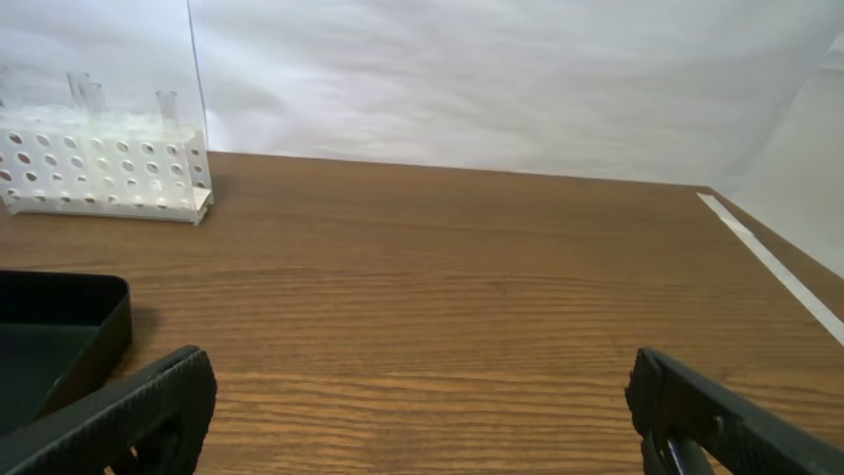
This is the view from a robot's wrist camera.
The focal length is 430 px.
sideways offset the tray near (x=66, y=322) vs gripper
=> 25.7 cm left
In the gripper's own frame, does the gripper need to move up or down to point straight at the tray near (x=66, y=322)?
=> down
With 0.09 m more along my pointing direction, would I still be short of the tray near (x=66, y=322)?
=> yes
